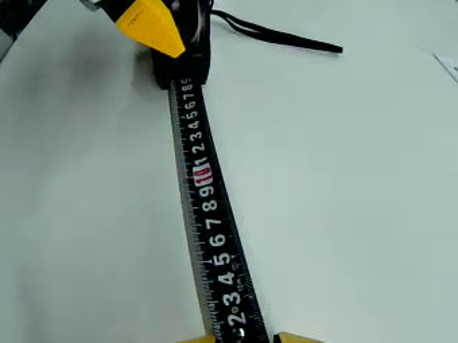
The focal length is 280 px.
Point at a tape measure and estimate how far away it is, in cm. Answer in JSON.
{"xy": [225, 289], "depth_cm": 12.4}
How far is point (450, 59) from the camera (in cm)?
29.5
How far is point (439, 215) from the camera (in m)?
0.17
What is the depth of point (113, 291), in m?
0.13
